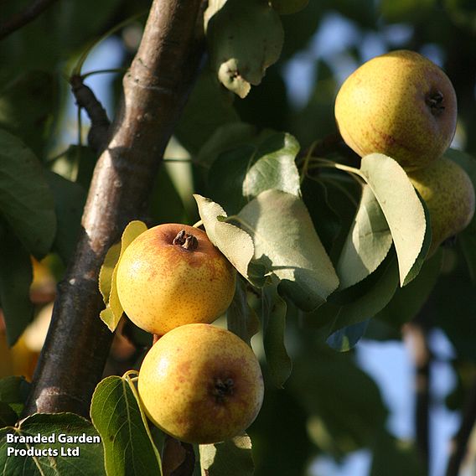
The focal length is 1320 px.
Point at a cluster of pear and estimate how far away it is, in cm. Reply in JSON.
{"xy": [187, 343], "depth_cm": 58.8}
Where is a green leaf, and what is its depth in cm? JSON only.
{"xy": [397, 209], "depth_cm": 65.8}
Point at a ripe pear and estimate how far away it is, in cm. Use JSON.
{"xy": [201, 385], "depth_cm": 58.3}
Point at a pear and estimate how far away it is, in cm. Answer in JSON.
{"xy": [398, 109], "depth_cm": 68.6}
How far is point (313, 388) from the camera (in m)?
1.101
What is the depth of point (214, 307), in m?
0.620
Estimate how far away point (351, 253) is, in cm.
68.5
